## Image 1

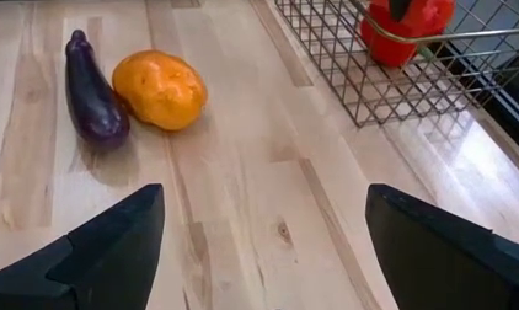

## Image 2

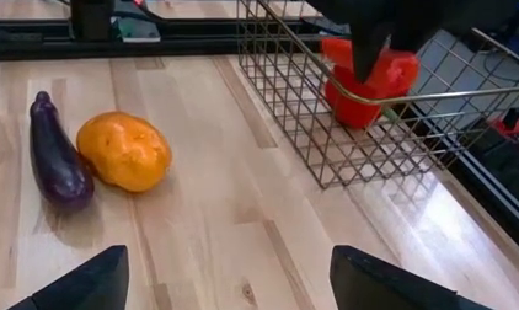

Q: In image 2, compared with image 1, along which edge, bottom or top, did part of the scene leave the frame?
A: bottom
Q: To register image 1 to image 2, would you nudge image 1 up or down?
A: down
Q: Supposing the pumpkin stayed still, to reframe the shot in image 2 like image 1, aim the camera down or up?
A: down
